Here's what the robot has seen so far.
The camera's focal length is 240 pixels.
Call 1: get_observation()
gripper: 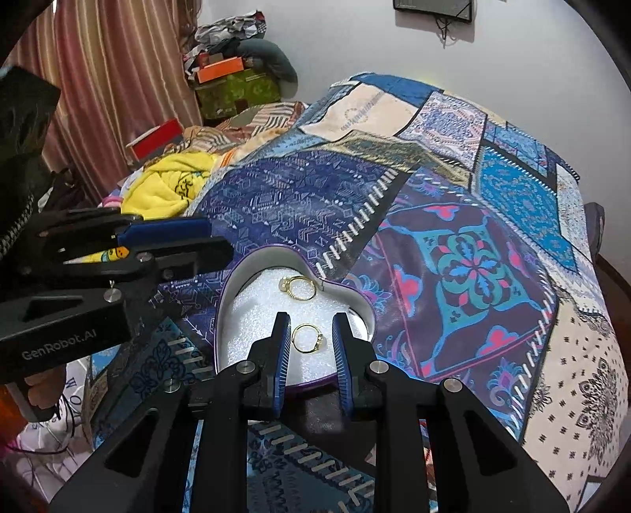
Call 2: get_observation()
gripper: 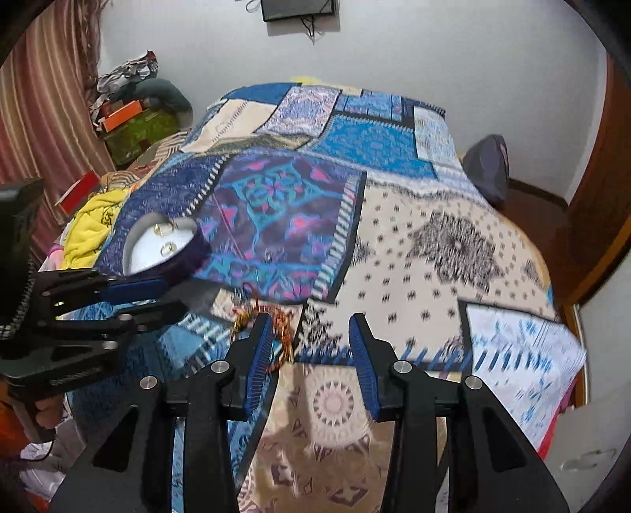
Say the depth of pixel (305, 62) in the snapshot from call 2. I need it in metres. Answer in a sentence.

From the look of it, pixel (305, 62) in the snapshot from call 2 is 1.072 m from the camera.

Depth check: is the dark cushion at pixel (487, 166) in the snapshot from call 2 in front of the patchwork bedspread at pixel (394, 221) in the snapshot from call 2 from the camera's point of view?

No.

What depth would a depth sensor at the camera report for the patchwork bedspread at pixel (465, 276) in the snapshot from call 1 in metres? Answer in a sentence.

The depth of the patchwork bedspread at pixel (465, 276) in the snapshot from call 1 is 0.165 m.

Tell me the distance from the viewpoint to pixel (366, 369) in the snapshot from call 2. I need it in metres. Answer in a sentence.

Relative to the camera, pixel (366, 369) in the snapshot from call 2 sits at a depth of 0.082 m.

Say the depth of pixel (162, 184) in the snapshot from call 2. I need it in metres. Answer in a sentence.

In camera coordinates, pixel (162, 184) in the snapshot from call 2 has a depth of 0.345 m.

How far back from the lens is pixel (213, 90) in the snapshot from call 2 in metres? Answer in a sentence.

Seen from the camera, pixel (213, 90) in the snapshot from call 2 lies at a depth of 1.286 m.

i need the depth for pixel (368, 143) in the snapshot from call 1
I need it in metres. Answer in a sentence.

The scene depth at pixel (368, 143) in the snapshot from call 1 is 0.351 m.

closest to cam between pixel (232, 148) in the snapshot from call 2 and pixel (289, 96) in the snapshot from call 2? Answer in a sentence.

Of pixel (232, 148) in the snapshot from call 2 and pixel (289, 96) in the snapshot from call 2, the lower depth value goes to pixel (232, 148) in the snapshot from call 2.

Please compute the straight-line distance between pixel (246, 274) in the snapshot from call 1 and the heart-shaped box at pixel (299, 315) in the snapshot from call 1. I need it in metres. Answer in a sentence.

Pixel (246, 274) in the snapshot from call 1 and the heart-shaped box at pixel (299, 315) in the snapshot from call 1 are 0.047 m apart.

